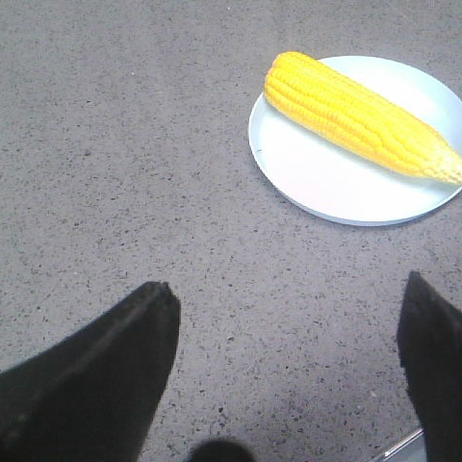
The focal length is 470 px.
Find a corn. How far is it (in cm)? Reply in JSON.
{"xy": [320, 98], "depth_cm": 36.4}
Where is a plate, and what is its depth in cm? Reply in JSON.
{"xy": [337, 185], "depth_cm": 36.5}
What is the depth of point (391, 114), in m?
0.348
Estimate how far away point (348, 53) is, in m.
0.470
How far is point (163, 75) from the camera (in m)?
0.446
